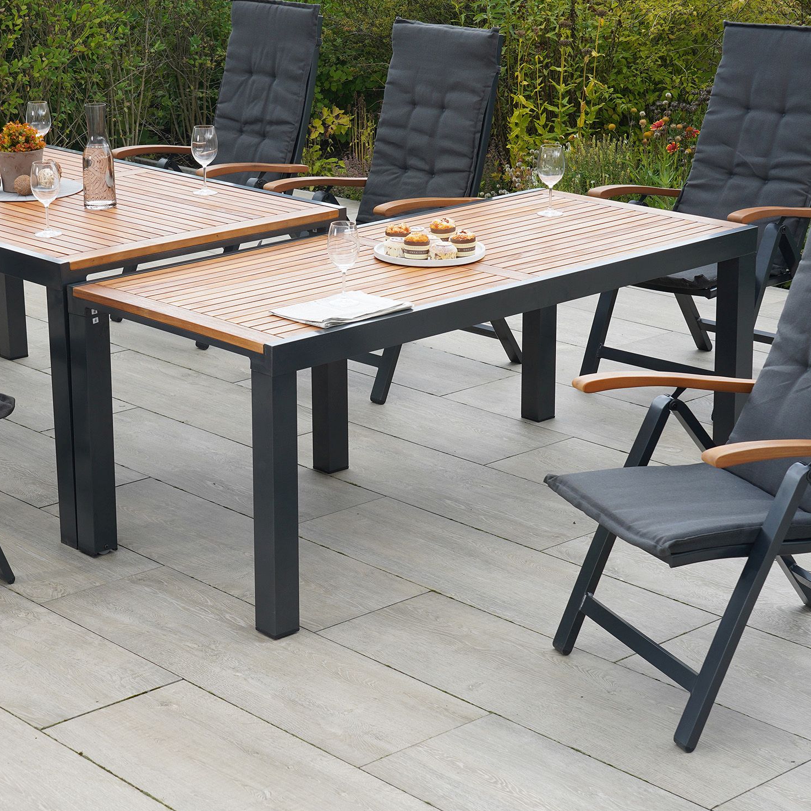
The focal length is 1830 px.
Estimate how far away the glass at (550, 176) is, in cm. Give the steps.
Opposite edges: (550, 144), (550, 216)
Actual span ≈ 21.8 cm
Span in pixels = 216 - 144 = 72 px
Depth = focal length * actual span / span in pixels = 1830 * 21.8 / 72 = 554.1 cm
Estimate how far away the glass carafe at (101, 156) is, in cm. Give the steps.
Opposite edges: (94, 103), (99, 210)
Actual span ≈ 30.3 cm
Span in pixels = sqrt((99 - 94)^2 + (210 - 103)^2) = 107 px
Depth = focal length * actual span / span in pixels = 1830 * 30.3 / 107 = 518.2 cm
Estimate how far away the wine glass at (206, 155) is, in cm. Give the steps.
Opposite edges: (204, 125), (204, 195)
Actual span ≈ 20.5 cm
Span in pixels = 195 - 125 = 70 px
Depth = focal length * actual span / span in pixels = 1830 * 20.5 / 70 = 535.9 cm
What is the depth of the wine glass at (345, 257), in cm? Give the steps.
Opposite edges: (334, 220), (341, 286)
Actual span ≈ 16.2 cm
Span in pixels = sqrt((341 - 334)^2 + (286 - 220)^2) = 66 px
Depth = focal length * actual span / span in pixels = 1830 * 16.2 / 66 = 449.2 cm
